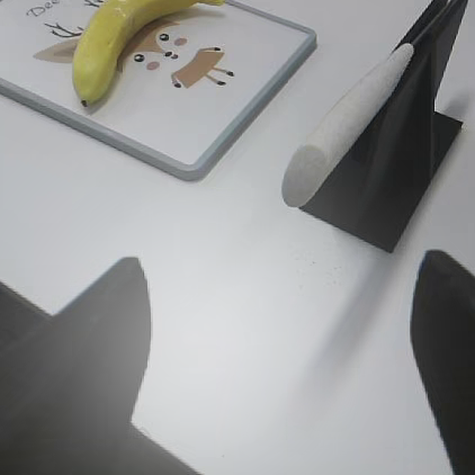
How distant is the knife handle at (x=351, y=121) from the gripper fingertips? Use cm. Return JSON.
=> {"result_cm": 16.7}
